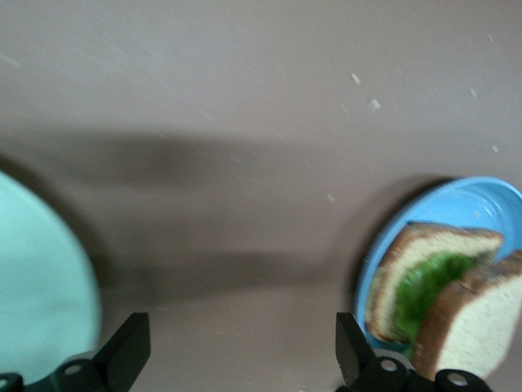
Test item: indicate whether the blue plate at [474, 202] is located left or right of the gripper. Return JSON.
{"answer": "right"}
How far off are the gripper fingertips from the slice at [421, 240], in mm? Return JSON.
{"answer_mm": 158}
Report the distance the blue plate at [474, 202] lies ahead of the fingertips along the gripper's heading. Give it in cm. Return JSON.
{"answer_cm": 12.9}
